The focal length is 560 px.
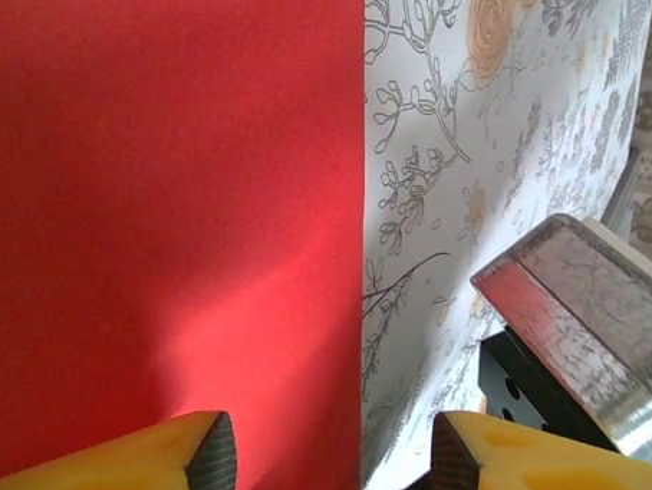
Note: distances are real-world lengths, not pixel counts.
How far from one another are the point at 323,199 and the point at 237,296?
3.1cm

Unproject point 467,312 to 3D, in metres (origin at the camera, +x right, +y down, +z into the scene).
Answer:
(0.058, 0.028, 0.230)

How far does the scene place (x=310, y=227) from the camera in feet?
0.397

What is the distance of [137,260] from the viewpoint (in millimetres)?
83

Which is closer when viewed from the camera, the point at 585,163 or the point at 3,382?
the point at 3,382

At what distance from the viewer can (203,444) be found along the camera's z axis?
0.077 m

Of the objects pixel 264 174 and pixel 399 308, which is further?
pixel 399 308

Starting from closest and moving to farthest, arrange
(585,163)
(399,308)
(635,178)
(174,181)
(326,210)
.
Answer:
(174,181) < (326,210) < (399,308) < (585,163) < (635,178)

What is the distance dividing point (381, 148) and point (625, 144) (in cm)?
44.7

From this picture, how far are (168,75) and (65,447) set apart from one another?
5.6cm

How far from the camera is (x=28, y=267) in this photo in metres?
0.070

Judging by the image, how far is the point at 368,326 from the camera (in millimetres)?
159

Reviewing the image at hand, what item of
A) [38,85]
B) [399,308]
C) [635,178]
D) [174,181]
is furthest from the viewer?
[635,178]

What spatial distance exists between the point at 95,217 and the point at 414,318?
0.422 ft

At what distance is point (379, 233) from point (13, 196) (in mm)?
99

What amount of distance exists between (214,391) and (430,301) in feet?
0.341

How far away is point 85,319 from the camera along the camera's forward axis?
3.08 inches

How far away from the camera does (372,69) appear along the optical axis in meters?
0.128

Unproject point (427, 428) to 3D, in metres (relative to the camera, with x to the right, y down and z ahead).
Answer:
(0.041, 0.074, 0.225)

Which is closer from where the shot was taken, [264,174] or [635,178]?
[264,174]

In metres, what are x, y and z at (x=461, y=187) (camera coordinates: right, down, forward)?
(0.047, -0.020, 0.192)

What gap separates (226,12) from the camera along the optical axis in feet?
0.283

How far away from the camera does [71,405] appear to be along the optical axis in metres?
0.080
